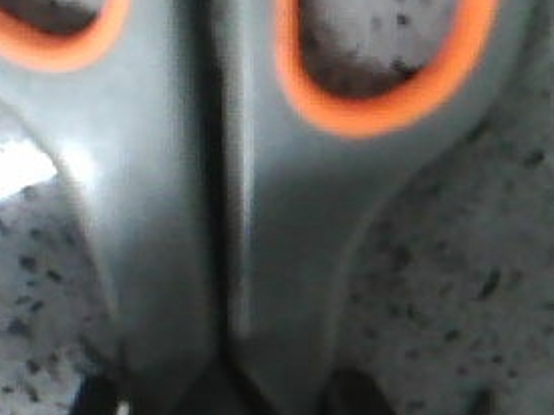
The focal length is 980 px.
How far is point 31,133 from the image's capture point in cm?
10.8

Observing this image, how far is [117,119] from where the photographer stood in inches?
4.18

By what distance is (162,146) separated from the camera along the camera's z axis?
107 millimetres

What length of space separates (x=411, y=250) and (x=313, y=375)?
0.02 meters

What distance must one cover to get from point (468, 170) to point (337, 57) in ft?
0.07

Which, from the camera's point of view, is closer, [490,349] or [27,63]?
[27,63]

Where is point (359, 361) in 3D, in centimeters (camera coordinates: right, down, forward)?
(1.0, 1.9, 12.6)

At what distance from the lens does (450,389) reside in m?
0.13

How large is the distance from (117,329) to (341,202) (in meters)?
0.03

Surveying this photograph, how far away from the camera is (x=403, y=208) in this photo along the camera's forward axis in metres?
0.12

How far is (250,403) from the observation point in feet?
0.38

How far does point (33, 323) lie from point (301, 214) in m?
0.04

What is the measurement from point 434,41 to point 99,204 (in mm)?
43

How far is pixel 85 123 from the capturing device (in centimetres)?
10.6

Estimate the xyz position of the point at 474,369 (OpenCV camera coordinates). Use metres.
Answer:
(0.025, 0.020, 0.126)

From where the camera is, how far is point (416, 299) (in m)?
0.12

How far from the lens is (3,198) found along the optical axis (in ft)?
0.39

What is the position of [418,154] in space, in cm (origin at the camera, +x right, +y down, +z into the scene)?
(1.5, -0.6, 10.8)
